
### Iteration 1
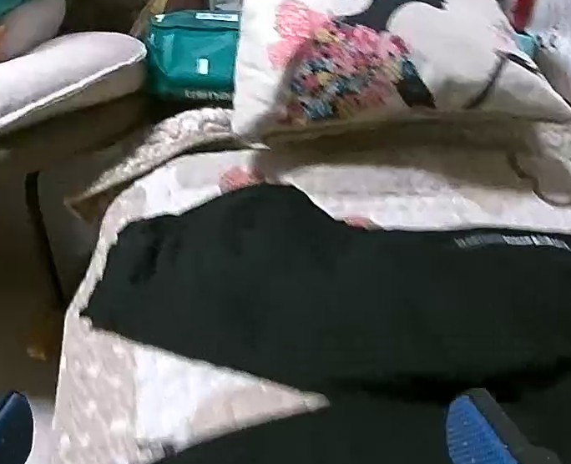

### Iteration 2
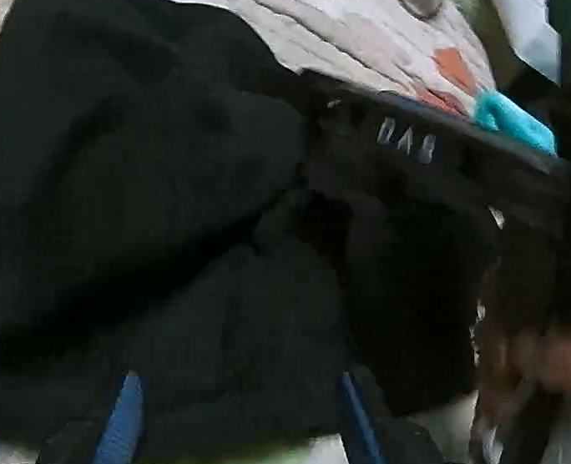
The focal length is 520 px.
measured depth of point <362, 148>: 15.3 cm.
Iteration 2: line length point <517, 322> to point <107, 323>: 14.1 cm.
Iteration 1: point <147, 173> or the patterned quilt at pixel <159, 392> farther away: Point <147, 173>.
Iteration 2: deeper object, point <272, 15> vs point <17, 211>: Point <272, 15>.
